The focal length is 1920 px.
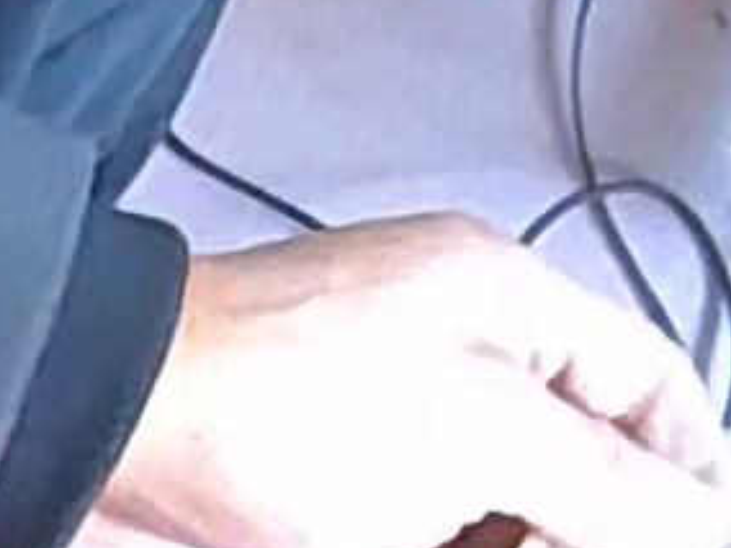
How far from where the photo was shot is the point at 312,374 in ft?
1.05

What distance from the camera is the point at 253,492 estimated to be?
0.32 meters

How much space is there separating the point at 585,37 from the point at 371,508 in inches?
21.10

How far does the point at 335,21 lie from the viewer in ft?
2.72

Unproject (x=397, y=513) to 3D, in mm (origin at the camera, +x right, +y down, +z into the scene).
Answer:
(5, 40, 324)

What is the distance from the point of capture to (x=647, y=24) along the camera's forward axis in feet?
2.74

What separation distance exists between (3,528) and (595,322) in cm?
12.0

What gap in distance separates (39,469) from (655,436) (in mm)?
122

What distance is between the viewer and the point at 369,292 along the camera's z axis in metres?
0.33

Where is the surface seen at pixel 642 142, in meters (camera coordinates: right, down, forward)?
(0.118, -0.056, 0.821)

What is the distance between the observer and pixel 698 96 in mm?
827

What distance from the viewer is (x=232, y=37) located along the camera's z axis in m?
0.84

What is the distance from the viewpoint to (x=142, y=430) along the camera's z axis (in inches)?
12.34

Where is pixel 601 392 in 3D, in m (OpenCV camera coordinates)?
(0.045, 0.022, 0.367)

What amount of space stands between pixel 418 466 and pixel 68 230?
71 millimetres

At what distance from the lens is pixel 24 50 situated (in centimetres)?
36.2

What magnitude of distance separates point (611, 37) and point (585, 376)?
0.49 m
